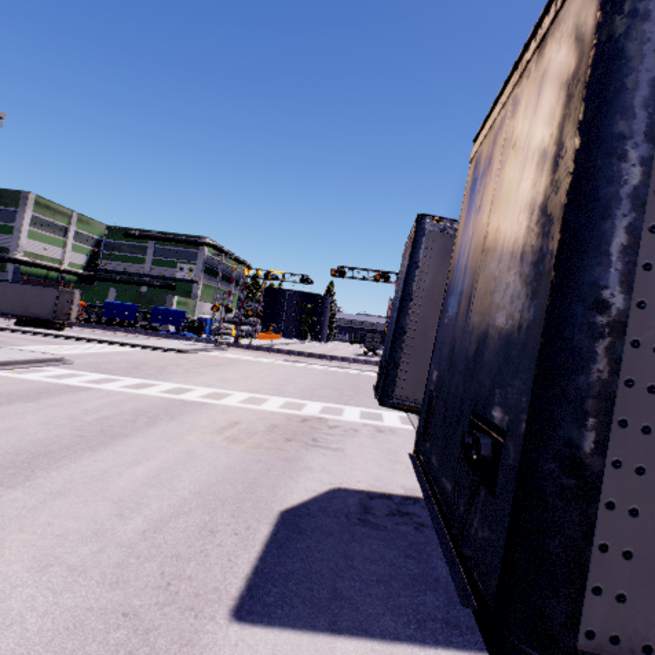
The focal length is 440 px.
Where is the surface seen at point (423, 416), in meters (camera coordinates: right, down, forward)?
(0.80, 0.72, 3.66)

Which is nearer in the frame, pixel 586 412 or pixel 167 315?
pixel 586 412

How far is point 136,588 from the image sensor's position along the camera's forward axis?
15.5ft

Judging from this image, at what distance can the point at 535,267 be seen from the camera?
1.65 metres

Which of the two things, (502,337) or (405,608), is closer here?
(502,337)

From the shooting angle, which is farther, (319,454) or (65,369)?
(65,369)

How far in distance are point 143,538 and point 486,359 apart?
5.22 metres

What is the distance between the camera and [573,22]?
174 cm

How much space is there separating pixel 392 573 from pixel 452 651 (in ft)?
4.27

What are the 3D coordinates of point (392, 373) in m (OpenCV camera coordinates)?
(0.95, 0.63, 6.29)

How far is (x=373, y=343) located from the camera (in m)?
63.7

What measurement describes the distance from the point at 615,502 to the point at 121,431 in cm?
1068

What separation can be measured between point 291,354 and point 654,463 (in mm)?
41723

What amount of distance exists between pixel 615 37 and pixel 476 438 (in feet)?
5.08

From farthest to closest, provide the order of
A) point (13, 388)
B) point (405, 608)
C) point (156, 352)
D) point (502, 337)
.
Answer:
point (156, 352) > point (13, 388) > point (405, 608) > point (502, 337)

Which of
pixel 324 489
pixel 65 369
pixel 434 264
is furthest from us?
pixel 65 369

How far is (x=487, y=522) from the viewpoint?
1.68 m

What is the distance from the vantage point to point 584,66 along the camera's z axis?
152cm

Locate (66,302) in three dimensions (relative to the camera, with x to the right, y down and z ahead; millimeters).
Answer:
(-21397, -2303, 37830)

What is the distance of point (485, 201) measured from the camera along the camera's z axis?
2852mm

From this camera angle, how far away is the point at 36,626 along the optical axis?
407 centimetres

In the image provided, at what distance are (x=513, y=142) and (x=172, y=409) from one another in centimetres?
1263

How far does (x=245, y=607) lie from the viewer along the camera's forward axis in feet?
15.0
